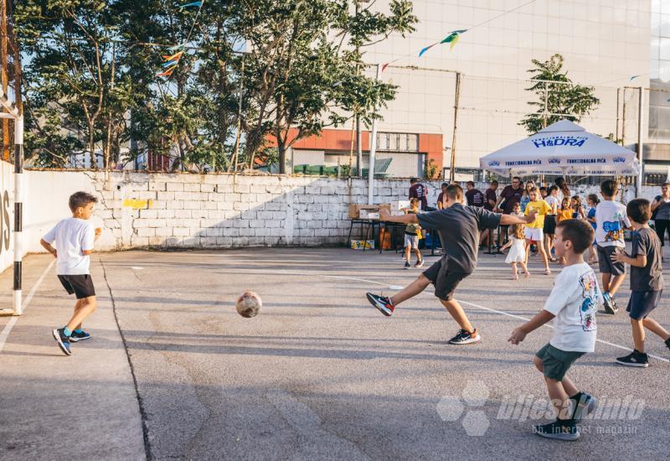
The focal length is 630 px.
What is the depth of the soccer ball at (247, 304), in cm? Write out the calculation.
Opposite edges: (235, 304), (262, 304)
Physical span ≈ 30.2 cm
Apparent span = 262 − 235 = 27 px
Distance = focal length × physical span ÷ apparent span = 630 × 30.2 ÷ 27 = 704.7 cm
